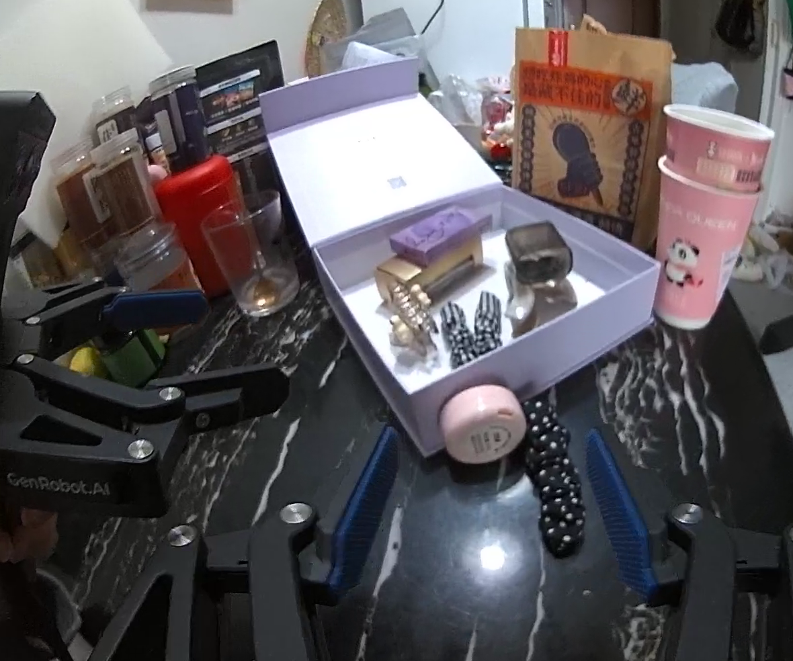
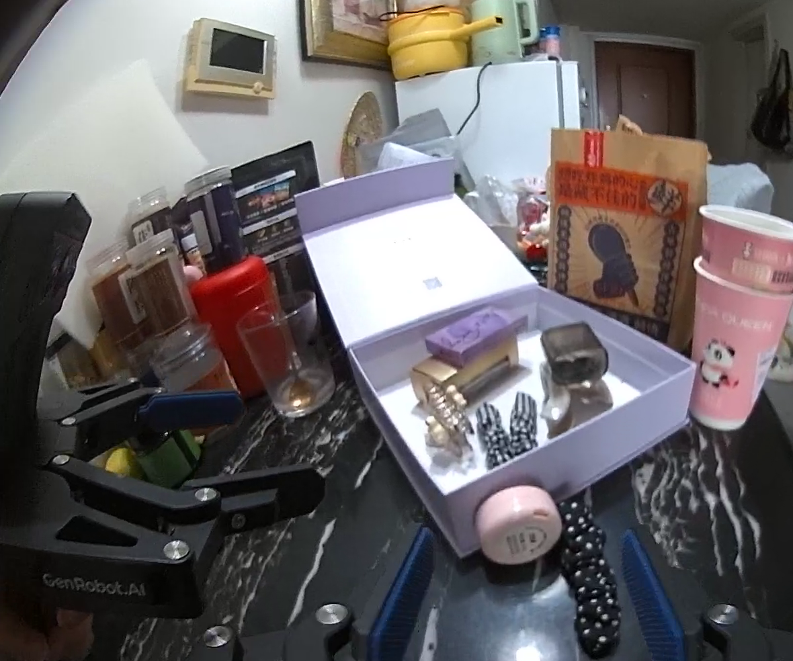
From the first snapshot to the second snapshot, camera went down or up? Up
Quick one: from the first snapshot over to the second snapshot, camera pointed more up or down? Up
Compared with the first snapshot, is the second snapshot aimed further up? Yes
